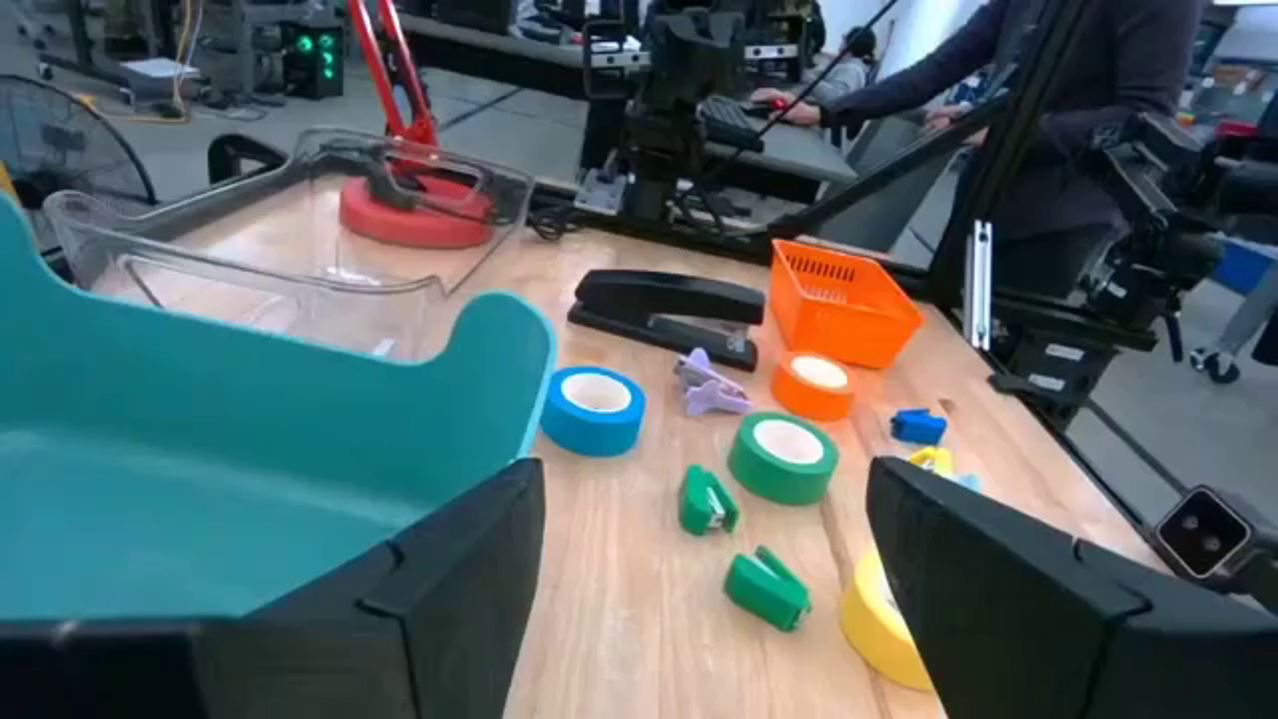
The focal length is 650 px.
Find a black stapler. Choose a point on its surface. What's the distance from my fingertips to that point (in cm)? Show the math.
Where the fingertips would meet: at (704, 478), depth ≈ 11.0 cm
Black stapler: at (628, 306), depth ≈ 51.8 cm
Forward = object depth - fingertip depth = 51.8 - 11.0 = 40.8 cm
Right of the fingertips ≈ -2.3 cm
Down from the fingertips ≈ -6.6 cm
Total distance = √(forward² + right² + down²) = √(40.8² + (-2.3)² + (-6.6)²) = 41.4 cm
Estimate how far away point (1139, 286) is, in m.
0.766
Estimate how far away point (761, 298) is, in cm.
51.8
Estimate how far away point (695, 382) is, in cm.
45.6
